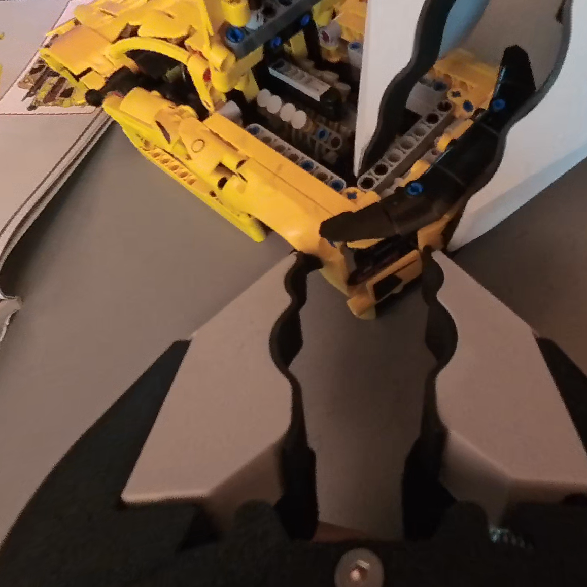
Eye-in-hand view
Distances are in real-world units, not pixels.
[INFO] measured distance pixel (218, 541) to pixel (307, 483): 87mm
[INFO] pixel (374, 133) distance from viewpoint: 135mm
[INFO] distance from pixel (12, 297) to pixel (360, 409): 173mm
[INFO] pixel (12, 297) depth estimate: 221mm
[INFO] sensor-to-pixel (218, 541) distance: 70mm
